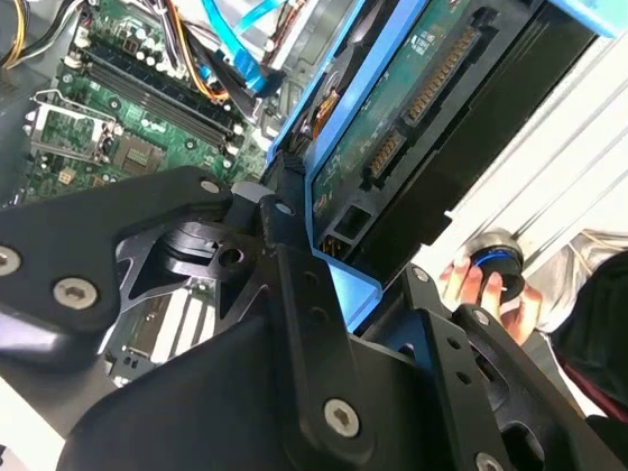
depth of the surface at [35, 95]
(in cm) Approx. 35.9cm
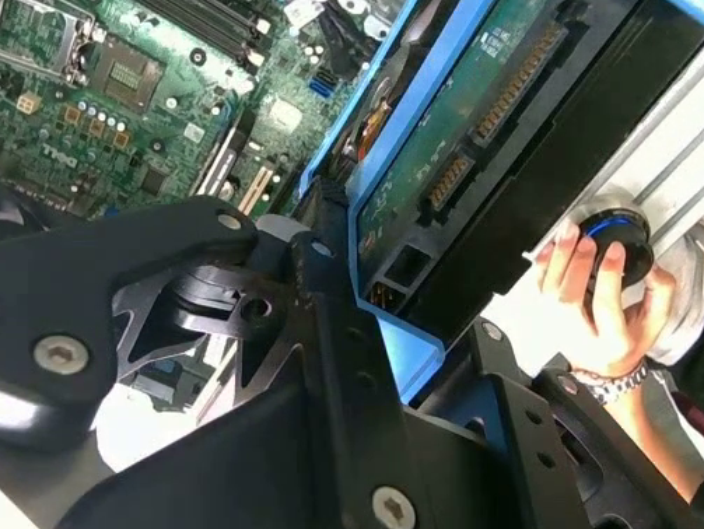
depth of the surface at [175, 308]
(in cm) Approx. 10.2cm
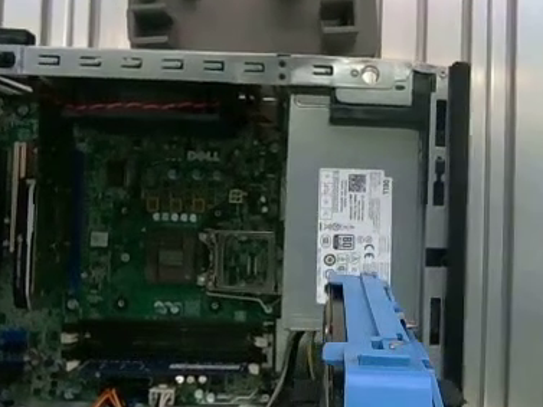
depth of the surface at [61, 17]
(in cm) Approx. 49.8cm
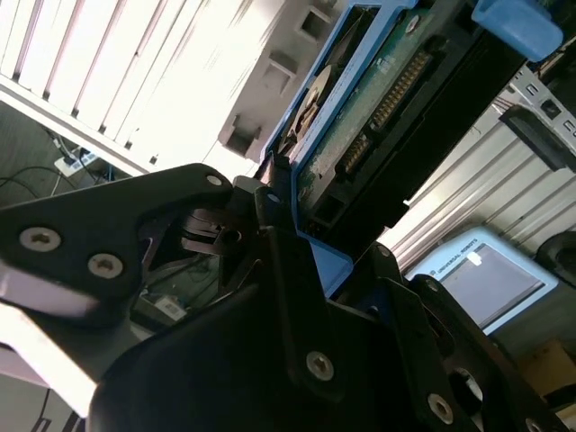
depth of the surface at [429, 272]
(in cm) Approx. 58.3cm
